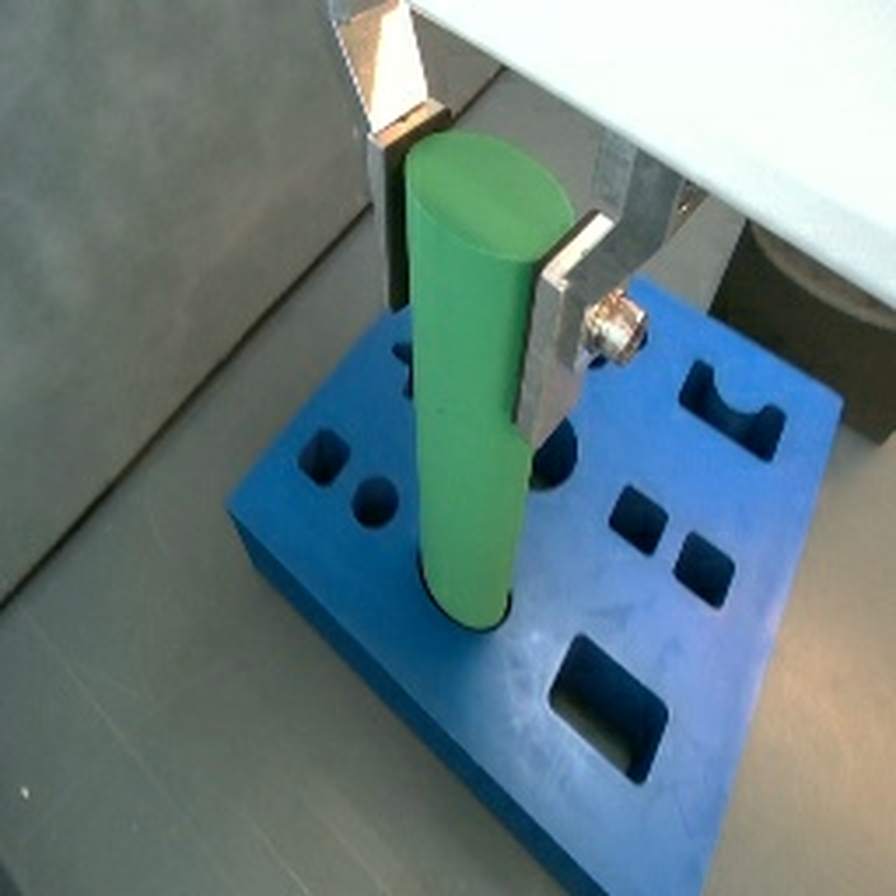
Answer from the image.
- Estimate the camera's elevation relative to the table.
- 27.3 cm
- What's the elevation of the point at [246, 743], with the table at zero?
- 0.0 cm
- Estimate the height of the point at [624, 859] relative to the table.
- 5.0 cm
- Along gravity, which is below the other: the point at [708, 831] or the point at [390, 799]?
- the point at [390, 799]
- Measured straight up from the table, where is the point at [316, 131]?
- 4.6 cm
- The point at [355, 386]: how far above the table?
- 4.9 cm
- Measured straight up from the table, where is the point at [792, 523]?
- 4.9 cm
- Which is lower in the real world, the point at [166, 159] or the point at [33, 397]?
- the point at [33, 397]
